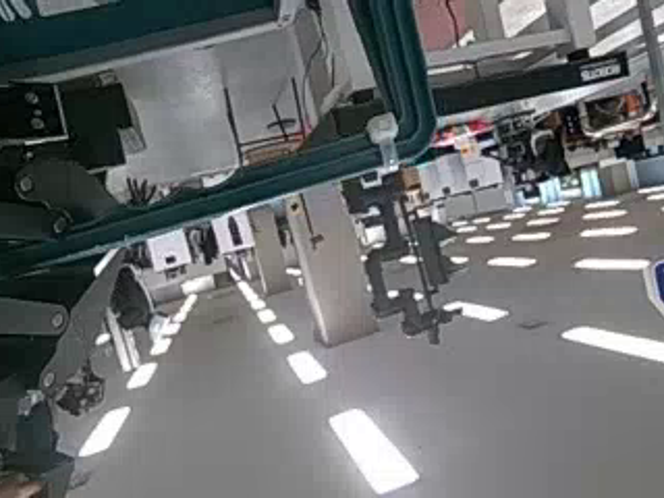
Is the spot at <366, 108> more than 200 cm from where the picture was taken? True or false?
false

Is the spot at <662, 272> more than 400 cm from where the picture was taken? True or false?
false

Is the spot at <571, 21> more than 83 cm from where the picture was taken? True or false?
true

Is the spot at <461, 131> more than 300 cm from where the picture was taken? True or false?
false

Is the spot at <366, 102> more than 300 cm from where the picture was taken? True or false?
false

